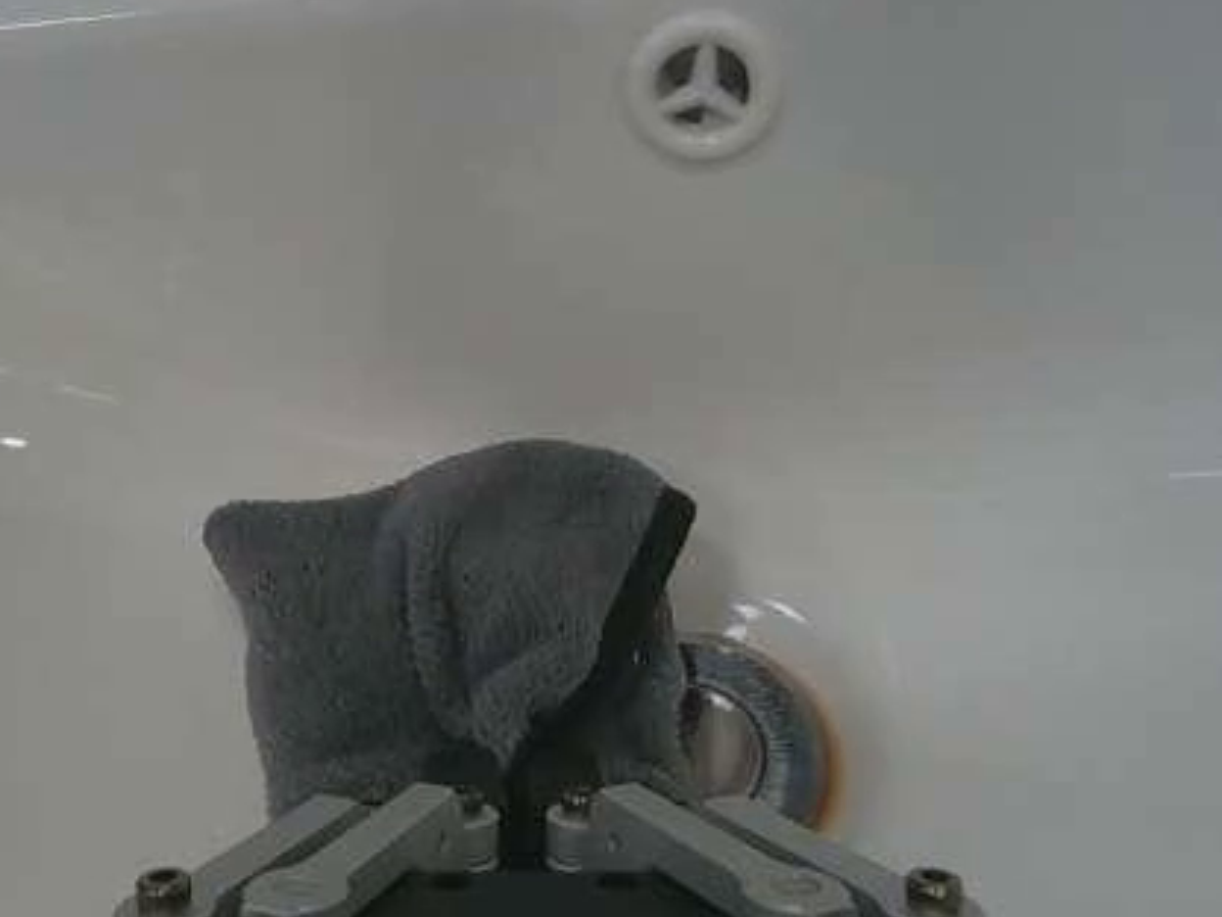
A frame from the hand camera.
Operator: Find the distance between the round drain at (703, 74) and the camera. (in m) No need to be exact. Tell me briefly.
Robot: The z-distance from the camera to the round drain at (703, 74) is 0.21 m.
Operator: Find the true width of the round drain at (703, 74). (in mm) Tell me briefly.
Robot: The round drain at (703, 74) is roughly 28 mm across.
